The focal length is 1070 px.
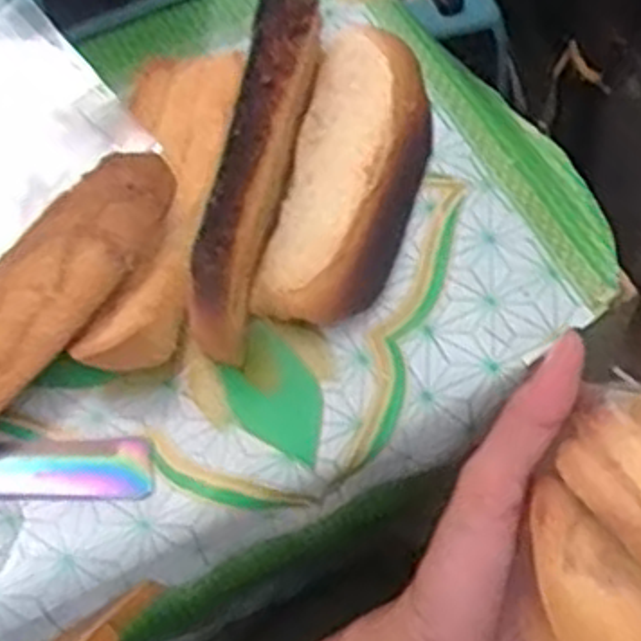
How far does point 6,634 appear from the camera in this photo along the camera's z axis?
331 millimetres

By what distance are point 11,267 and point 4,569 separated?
0.101 m

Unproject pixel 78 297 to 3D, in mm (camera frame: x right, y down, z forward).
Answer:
(-82, -8, 365)

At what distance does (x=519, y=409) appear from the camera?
1.122ft

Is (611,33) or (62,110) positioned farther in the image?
(611,33)

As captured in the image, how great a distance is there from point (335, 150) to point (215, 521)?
143 mm

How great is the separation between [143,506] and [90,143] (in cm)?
14.9

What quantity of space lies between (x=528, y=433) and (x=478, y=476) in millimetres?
23

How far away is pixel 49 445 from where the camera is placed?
0.361 m

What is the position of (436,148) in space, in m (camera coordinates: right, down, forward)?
(0.045, -0.066, 0.411)

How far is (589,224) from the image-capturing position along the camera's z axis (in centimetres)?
39.0

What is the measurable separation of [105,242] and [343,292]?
0.274 feet

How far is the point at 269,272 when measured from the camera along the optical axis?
1.213 feet

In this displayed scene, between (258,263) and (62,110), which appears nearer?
(258,263)

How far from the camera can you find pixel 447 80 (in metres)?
0.432

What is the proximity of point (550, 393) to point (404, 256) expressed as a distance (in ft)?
0.264

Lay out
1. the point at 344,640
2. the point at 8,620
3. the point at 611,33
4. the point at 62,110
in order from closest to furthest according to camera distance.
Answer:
the point at 8,620 → the point at 344,640 → the point at 62,110 → the point at 611,33

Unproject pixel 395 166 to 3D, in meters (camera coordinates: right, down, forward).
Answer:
(0.028, -0.057, 0.395)

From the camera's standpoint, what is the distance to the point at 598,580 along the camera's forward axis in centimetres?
30.7

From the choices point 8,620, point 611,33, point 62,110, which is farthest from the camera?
point 611,33

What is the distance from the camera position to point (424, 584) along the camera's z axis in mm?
356

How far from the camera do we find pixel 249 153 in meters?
0.370

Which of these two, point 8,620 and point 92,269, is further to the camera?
point 92,269
